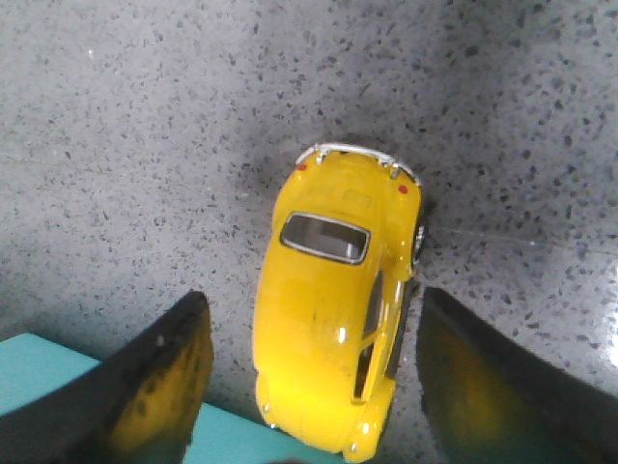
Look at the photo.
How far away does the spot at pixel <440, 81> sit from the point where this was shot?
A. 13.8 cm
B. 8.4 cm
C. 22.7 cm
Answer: A. 13.8 cm
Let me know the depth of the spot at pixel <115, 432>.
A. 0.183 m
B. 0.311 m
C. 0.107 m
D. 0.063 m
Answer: D. 0.063 m
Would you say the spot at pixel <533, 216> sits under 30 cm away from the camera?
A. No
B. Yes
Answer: B. Yes
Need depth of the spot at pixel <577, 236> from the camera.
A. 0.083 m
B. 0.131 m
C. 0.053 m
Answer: B. 0.131 m
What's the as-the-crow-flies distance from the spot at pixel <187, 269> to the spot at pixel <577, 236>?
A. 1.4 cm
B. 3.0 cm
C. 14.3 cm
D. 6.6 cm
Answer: C. 14.3 cm
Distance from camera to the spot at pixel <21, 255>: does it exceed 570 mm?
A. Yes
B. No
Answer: B. No
